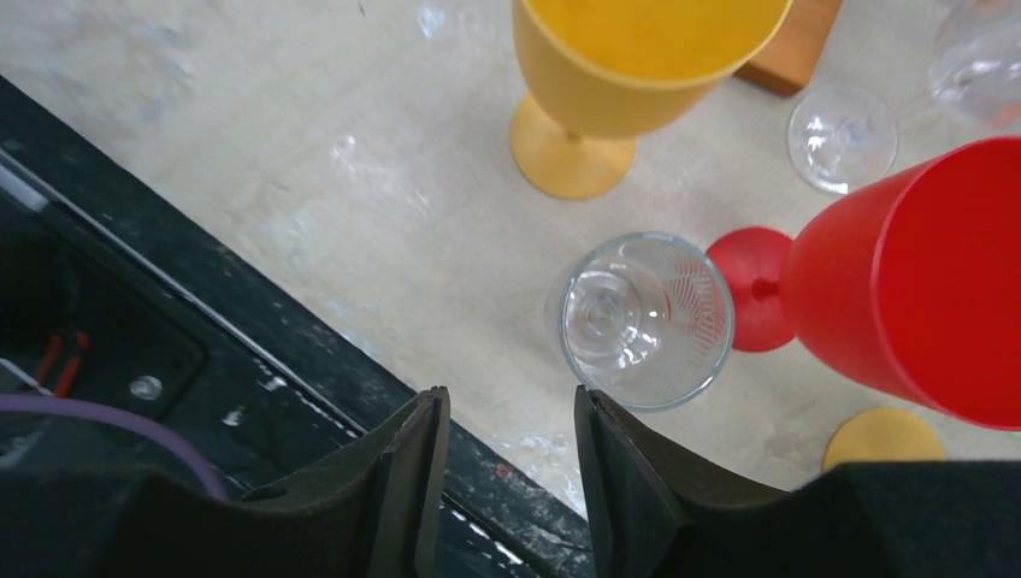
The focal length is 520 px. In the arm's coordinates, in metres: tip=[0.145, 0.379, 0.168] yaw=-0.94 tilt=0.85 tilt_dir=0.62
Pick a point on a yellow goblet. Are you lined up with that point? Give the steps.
Yellow goblet: pixel (621, 59)
Going straight down, the gripper lands at: (512, 350)
Error right in the image ≈ 0.049 m
Error up in the image ≈ 0.136 m
Image right, in the arm's axes = (cos(yaw), sin(yaw)) = (cos(-0.94), sin(-0.94)) = (0.590, -0.808)
Image up, in the arm's axes = (-sin(yaw), cos(yaw)) = (0.808, 0.590)
Move = error right × image right + error up × image up = 0.049 × (0.590, -0.808) + 0.136 × (0.808, 0.590) = (0.139, 0.041) m
Goal = tip + move = (0.145, 0.379) + (0.139, 0.041) = (0.284, 0.420) m
Length of the move = √(0.139² + 0.041²) = 0.145 m
Lined up (within 0.02 m)? 0.145 ≥ 0.02, so no
